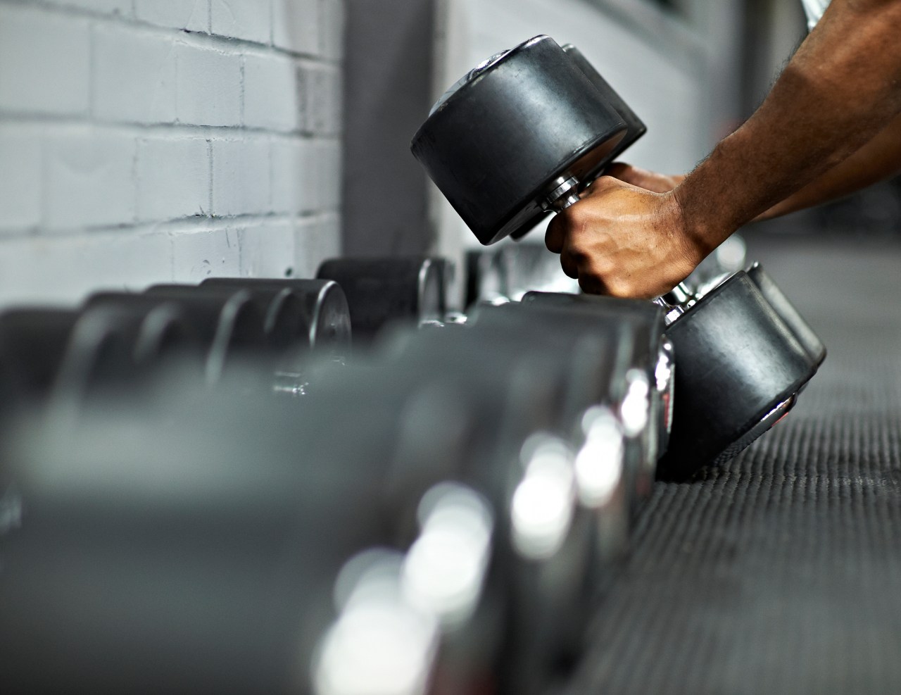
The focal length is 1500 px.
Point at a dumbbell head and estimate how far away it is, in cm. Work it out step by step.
Position in the image: (517, 137)
Opposite edges: (445, 195), (589, 79)
Apparent size = √((589 − 445)² + (195 − 79)²) = 185 px
True size ≈ 12.7 cm
Distance from the camera = focal length × true size ÷ apparent size = 1500 × 12.7 ÷ 185 = 103.0 cm
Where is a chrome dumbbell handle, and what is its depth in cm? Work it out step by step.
Position in the image: (570, 197)
Opposite edges: (550, 185), (685, 309)
Apparent size = √((685 − 550)² + (309 − 185)²) = 183 px
True size ≈ 13.4 cm
Distance from the camera = focal length × true size ÷ apparent size = 1500 × 13.4 ÷ 183 = 109.8 cm
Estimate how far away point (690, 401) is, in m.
1.01
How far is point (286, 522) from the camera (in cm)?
65.5
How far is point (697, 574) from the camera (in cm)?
86.6
